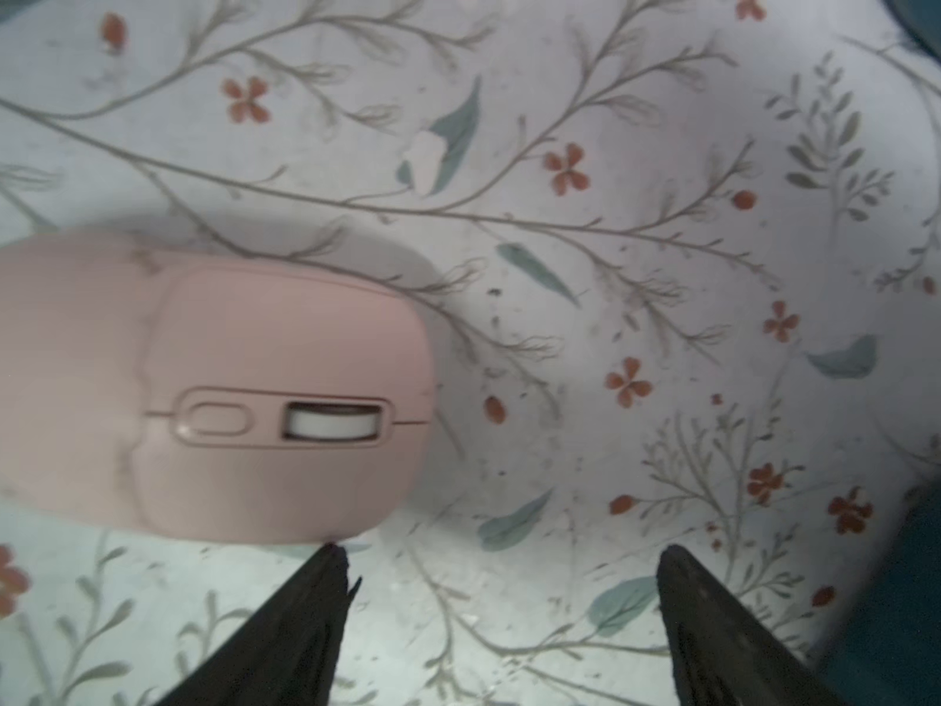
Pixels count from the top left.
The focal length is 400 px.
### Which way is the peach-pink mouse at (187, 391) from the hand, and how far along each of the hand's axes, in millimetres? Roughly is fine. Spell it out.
Sixty-three millimetres to the left, forty-five millimetres up, three millimetres forward

